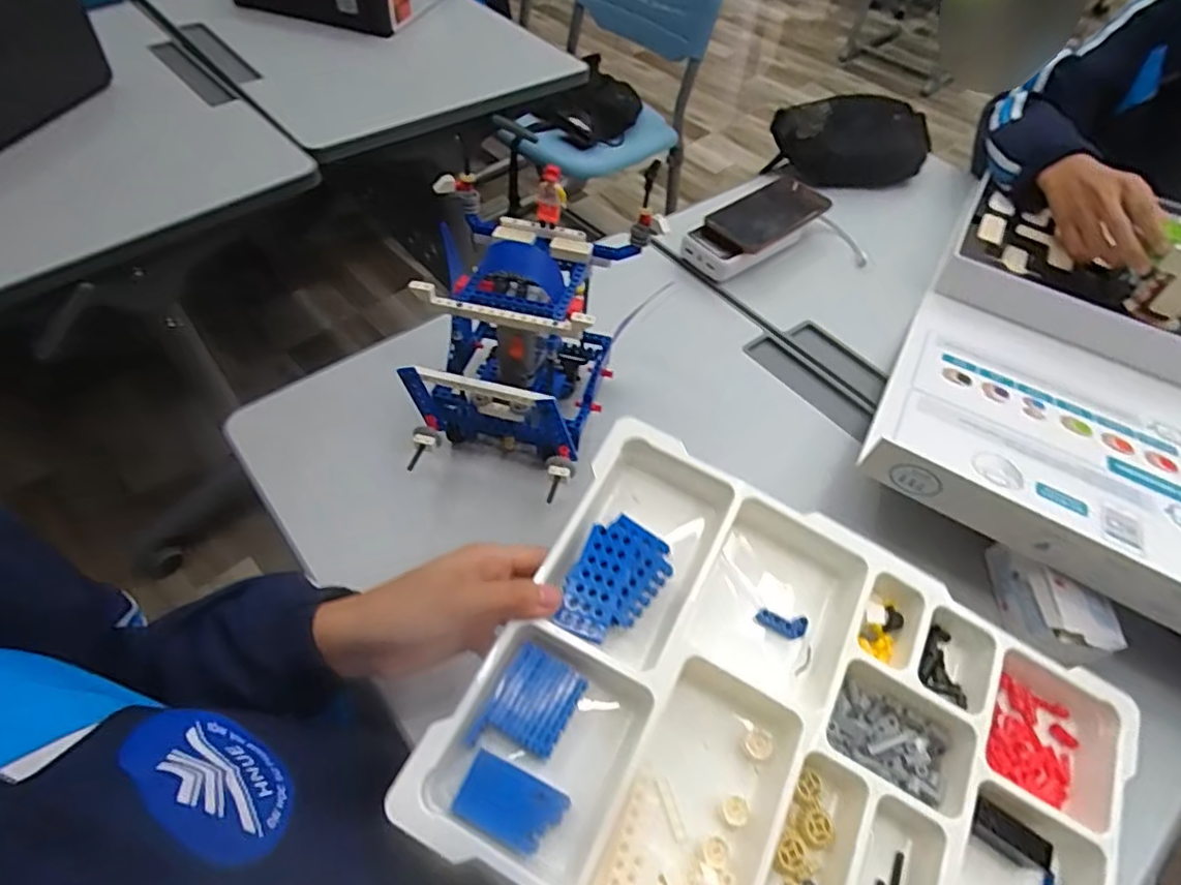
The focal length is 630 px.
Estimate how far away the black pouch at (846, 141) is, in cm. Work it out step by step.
Edges: (774, 141), (931, 141)
Actual size ≈ 21.8 cm
Size in the image = 931 - 774 = 157 px
Distance from the camera = focal length * actual size / size in the image = 630 * 21.8 / 157 = 87.5 cm
